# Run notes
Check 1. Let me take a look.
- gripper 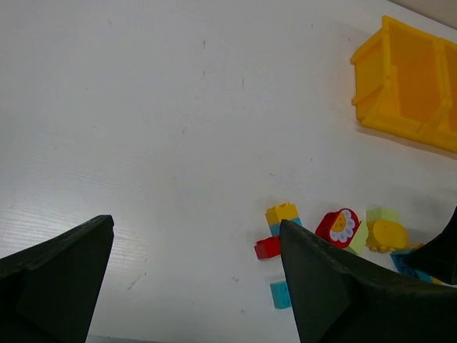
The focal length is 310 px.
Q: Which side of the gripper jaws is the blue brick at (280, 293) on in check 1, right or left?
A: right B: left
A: A
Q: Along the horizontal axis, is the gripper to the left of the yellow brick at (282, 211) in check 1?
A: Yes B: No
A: A
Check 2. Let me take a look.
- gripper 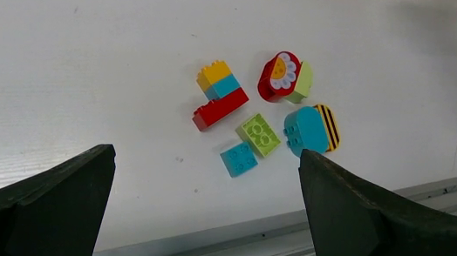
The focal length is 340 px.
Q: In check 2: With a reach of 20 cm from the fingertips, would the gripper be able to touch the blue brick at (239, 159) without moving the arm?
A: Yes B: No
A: B
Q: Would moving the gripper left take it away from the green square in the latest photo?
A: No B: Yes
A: B
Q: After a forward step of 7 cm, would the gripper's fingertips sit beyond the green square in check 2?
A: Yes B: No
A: B
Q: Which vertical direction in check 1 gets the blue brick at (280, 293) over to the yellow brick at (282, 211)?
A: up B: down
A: A
